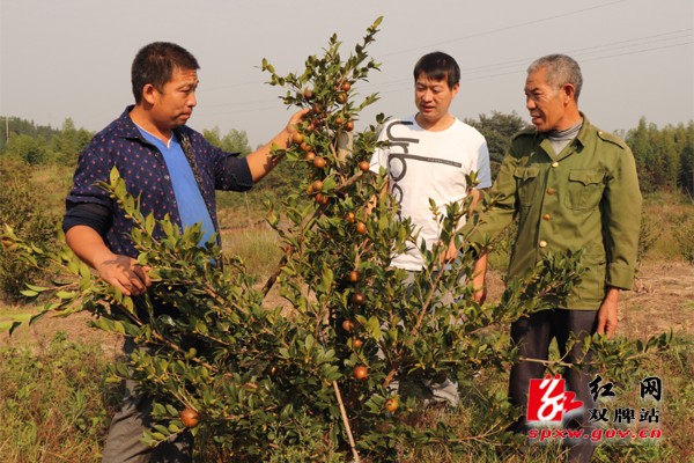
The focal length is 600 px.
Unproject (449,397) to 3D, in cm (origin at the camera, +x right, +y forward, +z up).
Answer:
(62, 359, -100)

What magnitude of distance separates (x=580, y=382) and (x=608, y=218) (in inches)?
31.4

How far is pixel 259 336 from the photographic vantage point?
214 cm

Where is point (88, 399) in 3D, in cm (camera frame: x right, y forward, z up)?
(-153, 354, -100)

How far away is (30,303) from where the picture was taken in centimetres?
693

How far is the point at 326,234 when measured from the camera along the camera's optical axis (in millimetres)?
2246

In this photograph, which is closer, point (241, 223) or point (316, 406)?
point (316, 406)

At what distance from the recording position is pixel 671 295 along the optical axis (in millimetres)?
6645

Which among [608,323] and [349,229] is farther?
[608,323]

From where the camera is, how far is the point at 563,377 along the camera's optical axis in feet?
9.64

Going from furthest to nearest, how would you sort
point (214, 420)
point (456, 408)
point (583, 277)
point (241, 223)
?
point (241, 223) > point (456, 408) > point (583, 277) > point (214, 420)

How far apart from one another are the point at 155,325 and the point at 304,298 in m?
0.59

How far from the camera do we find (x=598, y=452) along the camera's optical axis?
2.97 m

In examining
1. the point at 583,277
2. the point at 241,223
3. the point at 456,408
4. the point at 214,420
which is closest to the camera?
the point at 214,420

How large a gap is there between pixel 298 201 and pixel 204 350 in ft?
2.66

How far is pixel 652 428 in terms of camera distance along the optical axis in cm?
312

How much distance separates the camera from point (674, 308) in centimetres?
607

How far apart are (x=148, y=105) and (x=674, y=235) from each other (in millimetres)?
10269

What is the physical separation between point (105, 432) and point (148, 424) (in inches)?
36.0

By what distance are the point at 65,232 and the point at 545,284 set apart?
1.89 meters

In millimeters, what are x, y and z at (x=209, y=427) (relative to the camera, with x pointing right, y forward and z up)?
(-558, 2426, -798)

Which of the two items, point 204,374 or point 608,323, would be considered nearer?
point 204,374

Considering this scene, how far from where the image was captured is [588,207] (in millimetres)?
2807
